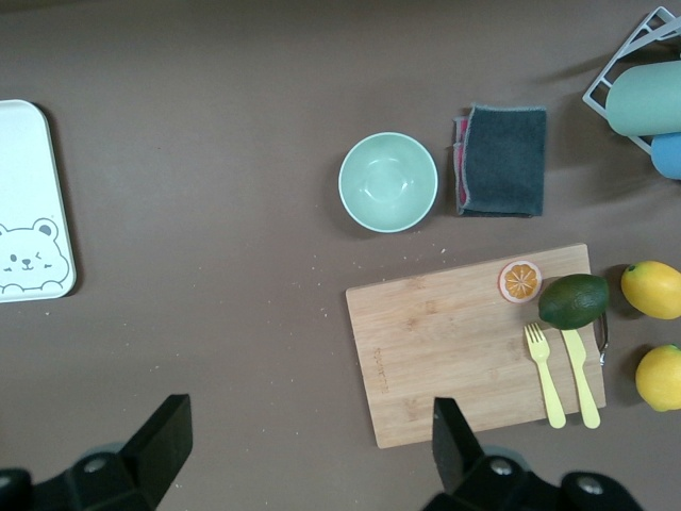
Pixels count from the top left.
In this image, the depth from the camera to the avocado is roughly 0.496 meters.
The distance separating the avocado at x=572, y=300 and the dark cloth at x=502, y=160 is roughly 0.194 meters.
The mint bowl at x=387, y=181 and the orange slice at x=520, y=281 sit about 0.221 meters from each other.
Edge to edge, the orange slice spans 0.059 meters.
